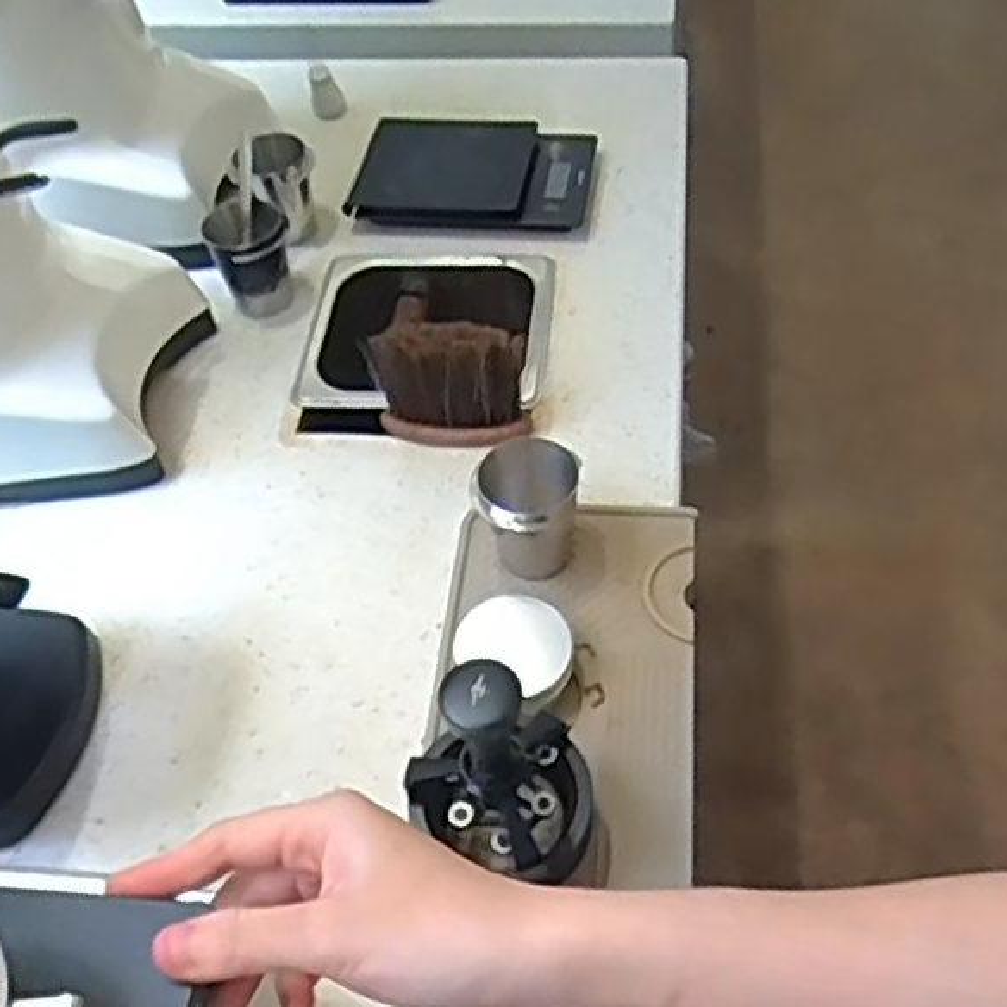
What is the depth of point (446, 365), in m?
0.687
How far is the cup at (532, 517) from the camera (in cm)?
63.5
